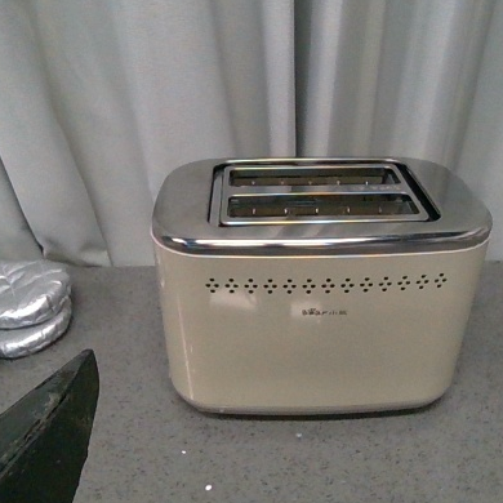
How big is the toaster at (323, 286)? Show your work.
Real span ≈ 23.3 cm
Opposite edges: (159, 286), (476, 286)
Apparent span = 476 − 159 = 317 px
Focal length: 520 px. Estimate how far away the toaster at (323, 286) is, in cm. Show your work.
Distance from the camera = focal length × real span / apparent span = 520 × 23.3 / 317 = 38.2 cm
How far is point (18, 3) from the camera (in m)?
0.490
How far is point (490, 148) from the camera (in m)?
0.613
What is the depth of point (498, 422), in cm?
43.4
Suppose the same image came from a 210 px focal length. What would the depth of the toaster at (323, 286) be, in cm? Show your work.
Distance from the camera = focal length × real span / apparent span = 210 × 23.3 / 317 = 15.4 cm
